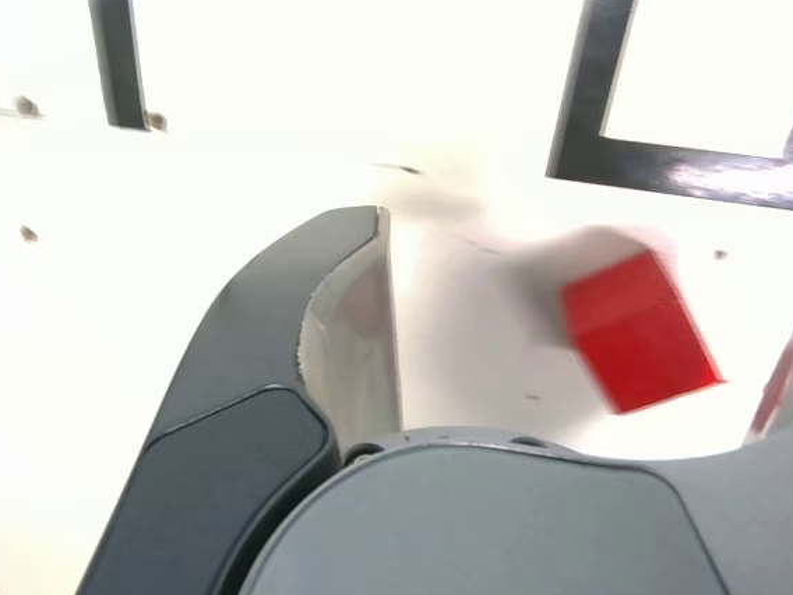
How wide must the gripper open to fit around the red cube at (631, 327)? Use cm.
3.8 cm
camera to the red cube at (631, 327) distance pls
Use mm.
189 mm
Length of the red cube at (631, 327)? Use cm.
5.4 cm
